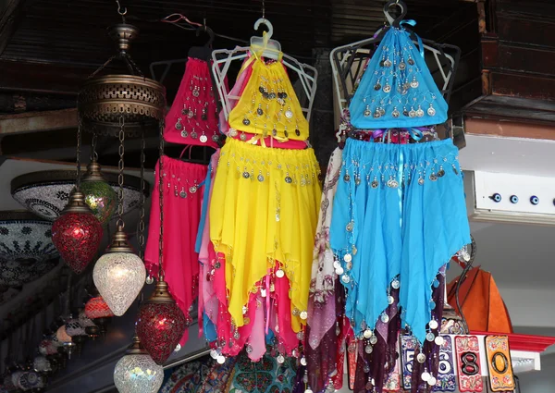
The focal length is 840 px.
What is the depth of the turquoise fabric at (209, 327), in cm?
320.3
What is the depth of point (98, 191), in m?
3.312
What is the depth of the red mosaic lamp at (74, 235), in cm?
287.5
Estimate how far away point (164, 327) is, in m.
2.852
